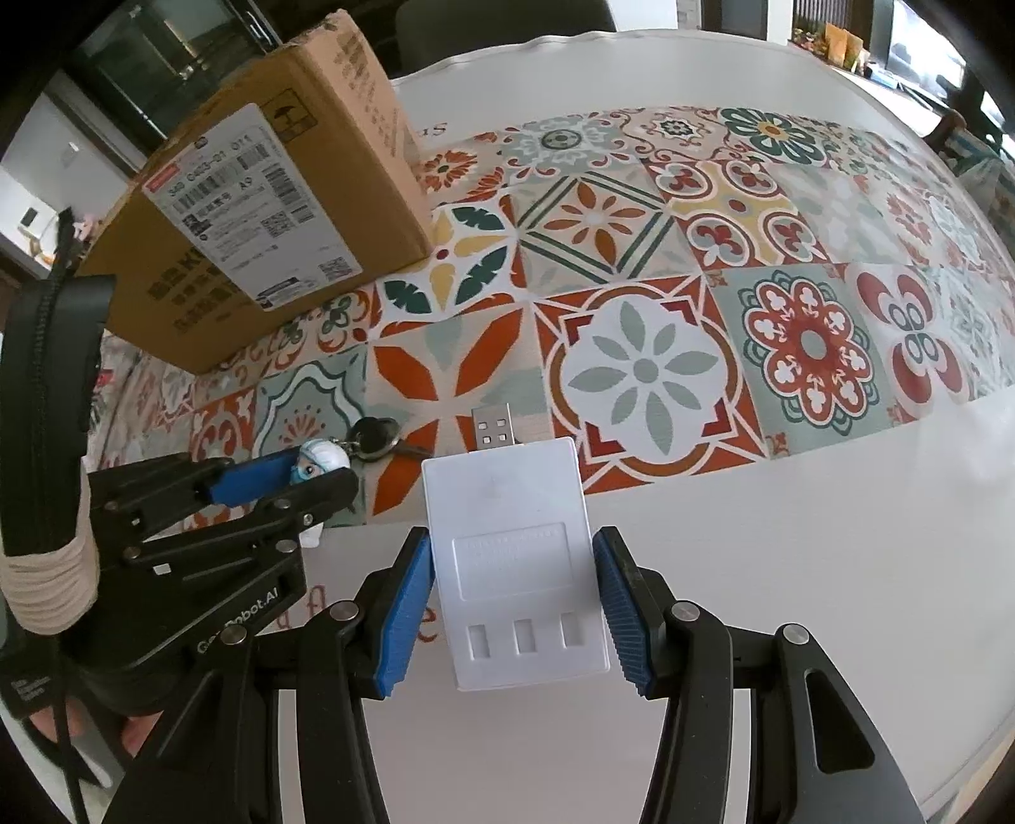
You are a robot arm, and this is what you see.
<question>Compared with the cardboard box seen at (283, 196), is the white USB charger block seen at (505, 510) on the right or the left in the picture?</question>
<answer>right</answer>
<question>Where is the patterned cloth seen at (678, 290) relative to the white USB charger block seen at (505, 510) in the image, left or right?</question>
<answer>right</answer>
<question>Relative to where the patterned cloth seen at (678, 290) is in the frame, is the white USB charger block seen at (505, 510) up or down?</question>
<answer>down</answer>
